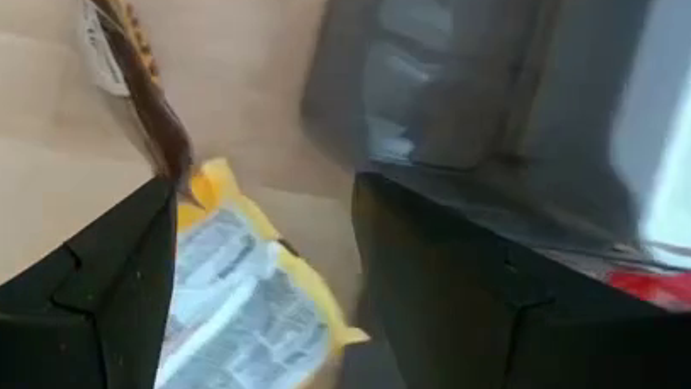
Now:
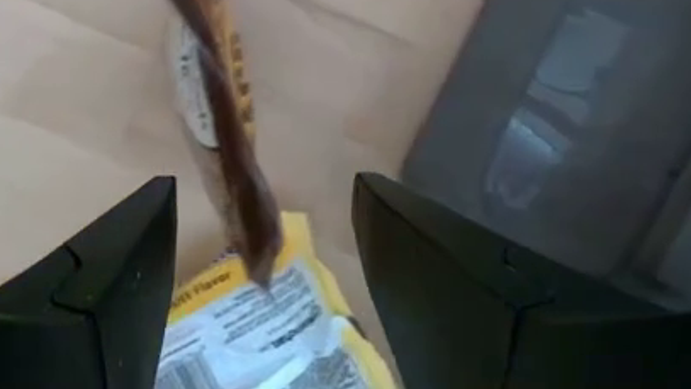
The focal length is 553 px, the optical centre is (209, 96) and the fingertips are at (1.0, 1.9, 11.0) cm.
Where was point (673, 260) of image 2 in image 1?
[525, 140]
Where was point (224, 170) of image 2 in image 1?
[139, 113]
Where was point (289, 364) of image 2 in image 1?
[237, 291]
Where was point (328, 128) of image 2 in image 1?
[230, 82]
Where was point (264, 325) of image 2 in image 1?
[209, 261]
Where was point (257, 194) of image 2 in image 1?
[171, 129]
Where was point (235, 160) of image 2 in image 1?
[148, 104]
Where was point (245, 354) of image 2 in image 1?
[198, 289]
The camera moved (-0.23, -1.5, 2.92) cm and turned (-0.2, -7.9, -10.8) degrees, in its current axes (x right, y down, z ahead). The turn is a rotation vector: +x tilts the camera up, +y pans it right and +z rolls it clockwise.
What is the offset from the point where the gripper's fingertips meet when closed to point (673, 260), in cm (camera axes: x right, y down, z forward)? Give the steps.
Match in image 1: (525, 140)
Lens distortion: small
Corrected for the turn = (525, 140) rotated by (0.2, 7.9, 10.8) degrees = (619, 214)
Disparity in x = 619 − 673 = -54 px
Pixels from centre = 619 − 209 = 410 px
Depth = (focal length × move right − pixels from centre × move ahead) / disparity = (553 × (-0.23) − 410 × 2.92) / (-54) = (-127.19 − 1197.2) / (-54) = -1324.39 / (-54) = 24.5 cm
Right of the camera ≈ 20.8 cm
Down from the camera ≈ 7.4 cm
Offset = (right, down, depth) − fingertips = (20.8, 7.4, 24.5) − (1.0, 1.9, 11.0) = (19.8, 5.5, 13.5) cm
Between the fingers? no
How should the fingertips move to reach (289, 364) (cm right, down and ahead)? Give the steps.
Match in image 1: (237, 291)
Lens distortion: small
Corrected for the turn = (237, 291) rotated by (0.2, 7.9, 10.8) degrees = (276, 300)
Disparity in y = 300 − 364 = -64 px
Pixels from centre = 300 − 96 = 204 px
Depth = (focal length × move down − pixels from centre × move ahead) / disparity = (553 × (-1.5) − 204 × 2.92) / (-64) = (-829.5 − 595.68) / (-64) = -1425.18 / (-64) = 22.3 cm
Right of the camera = (x − centre x) × depth / focal length = (289 − 209) × 22.3 / 553 = 3.2 cm
Down from the camera = (y − centre y) × depth / focal length = (364 − 96) × 22.3 / 553 = 10.8 cm
Offset = (right, down, depth) − fingertips = (3.2, 10.8, 22.3) − (1.0, 1.9, 11.0) = (2.2, 8.9, 11.3) cm
Between the fingers? no
